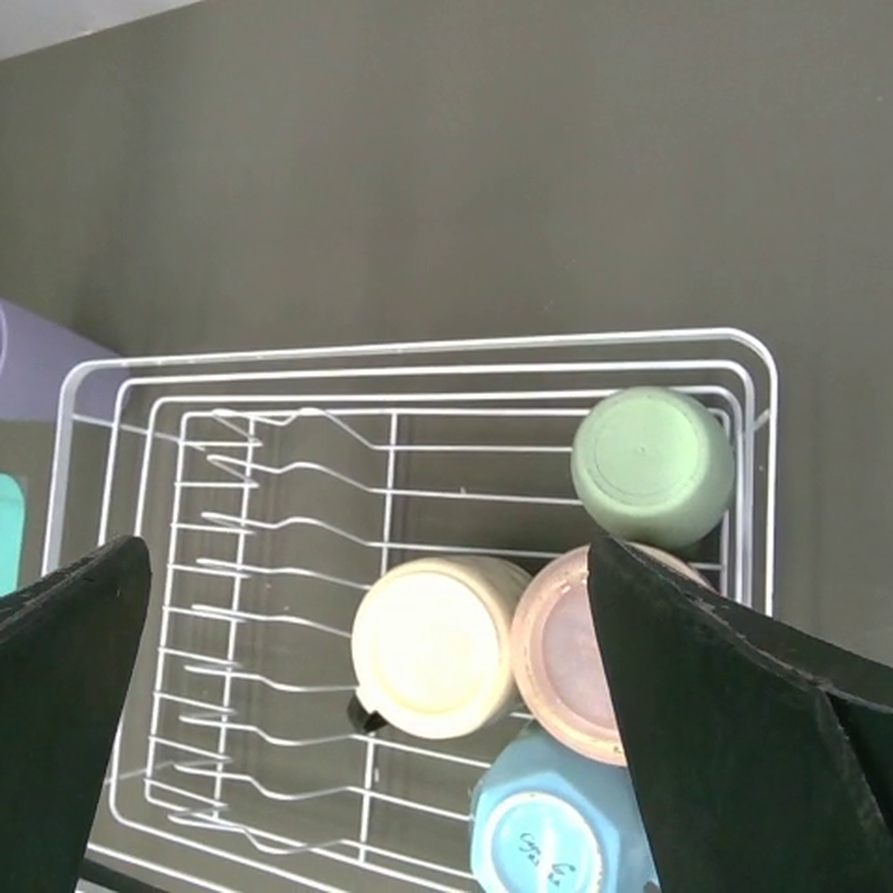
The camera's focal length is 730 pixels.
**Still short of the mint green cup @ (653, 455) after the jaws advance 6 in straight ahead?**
No

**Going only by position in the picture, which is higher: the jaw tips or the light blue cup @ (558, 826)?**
The jaw tips

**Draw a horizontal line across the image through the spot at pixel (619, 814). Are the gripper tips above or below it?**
Above

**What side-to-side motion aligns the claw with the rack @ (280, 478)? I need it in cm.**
7.0 cm left

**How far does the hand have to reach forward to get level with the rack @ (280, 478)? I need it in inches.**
9.3 in

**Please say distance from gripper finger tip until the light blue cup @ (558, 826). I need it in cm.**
19.5 cm

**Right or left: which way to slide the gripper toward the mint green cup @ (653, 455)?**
Right

